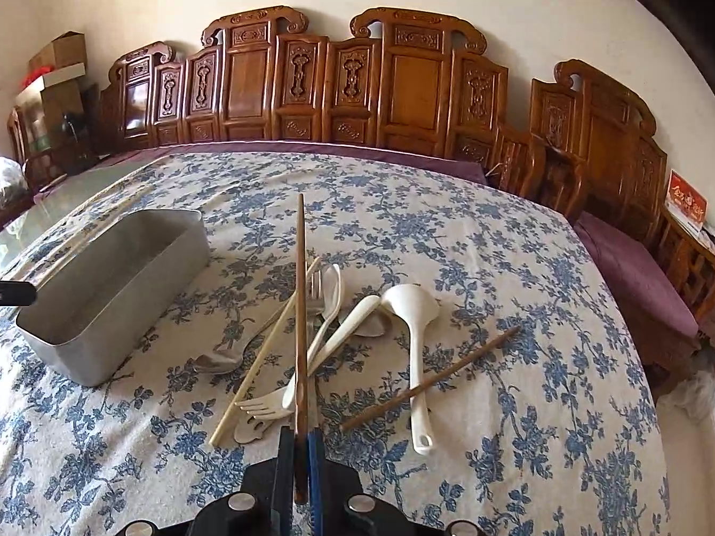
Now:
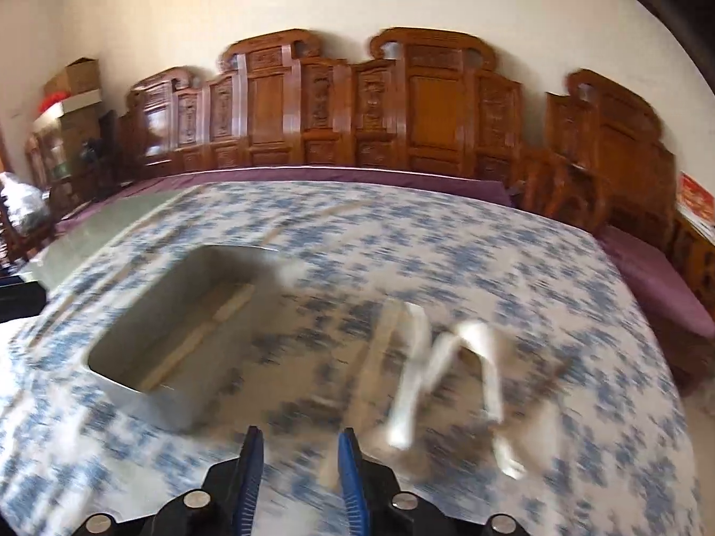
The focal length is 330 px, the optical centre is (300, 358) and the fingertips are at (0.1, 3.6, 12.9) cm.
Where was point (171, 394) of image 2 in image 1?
[80, 349]
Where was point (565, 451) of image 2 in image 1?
[498, 430]
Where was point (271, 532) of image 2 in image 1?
[151, 486]
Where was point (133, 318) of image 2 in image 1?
[65, 279]
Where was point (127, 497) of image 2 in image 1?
[39, 446]
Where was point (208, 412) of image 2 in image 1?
[120, 368]
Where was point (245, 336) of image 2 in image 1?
[168, 296]
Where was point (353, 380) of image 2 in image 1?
[258, 338]
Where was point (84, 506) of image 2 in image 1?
[7, 457]
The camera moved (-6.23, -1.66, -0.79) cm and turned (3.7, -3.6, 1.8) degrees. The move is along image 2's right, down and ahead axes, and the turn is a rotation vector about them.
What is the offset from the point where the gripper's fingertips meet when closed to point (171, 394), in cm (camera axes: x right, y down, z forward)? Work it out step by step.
Match in image 1: (80, 349)
Lens distortion: too large to triangulate
Depth by eye ≈ 22.4 cm
Right of the camera ≈ -9.3 cm
Down from the camera ≈ 2.6 cm
From the fingertips = (right, down, depth) - fingertips = (-9.3, 2.6, 22.4) - (0.1, 3.6, 12.9) = (-9.4, -1.0, 9.5) cm
Would the fingertips close on that exact spot? no
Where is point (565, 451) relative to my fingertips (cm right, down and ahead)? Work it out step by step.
Match in image 1: (498, 430)
Lens distortion: too large to triangulate
Depth by eye ≈ 19.8 cm
Right of the camera ≈ 22.0 cm
Down from the camera ≈ 7.7 cm
From the fingertips = (right, down, depth) - fingertips = (22.0, 7.7, 19.8) - (0.1, 3.6, 12.9) = (21.9, 4.1, 6.9) cm
Would the fingertips close on that exact spot? no
